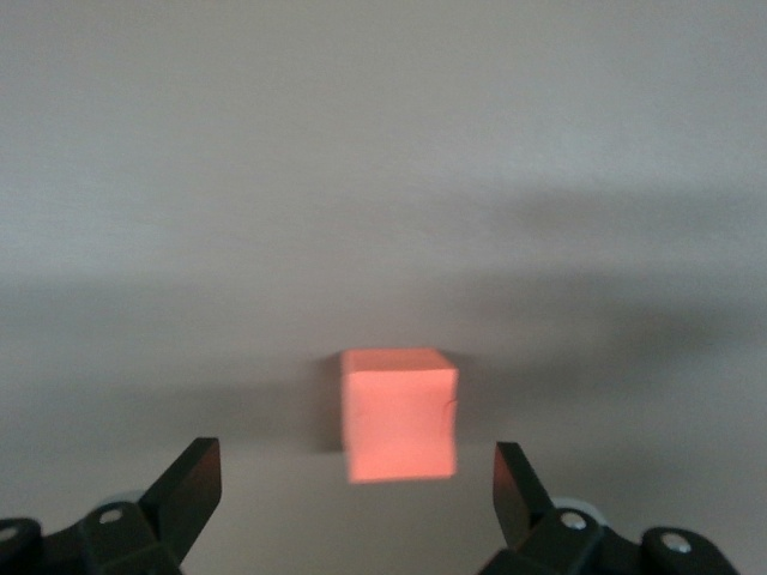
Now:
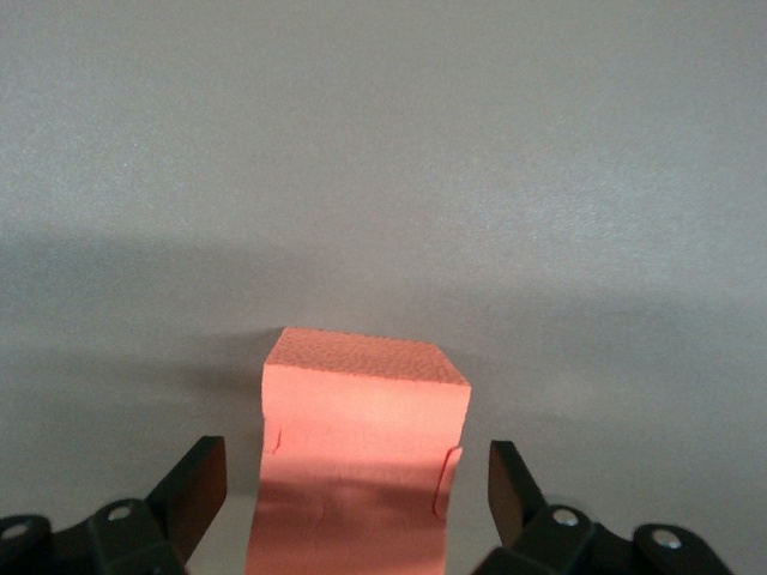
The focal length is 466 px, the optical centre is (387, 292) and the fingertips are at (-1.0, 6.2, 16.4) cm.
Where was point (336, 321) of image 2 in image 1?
[373, 340]
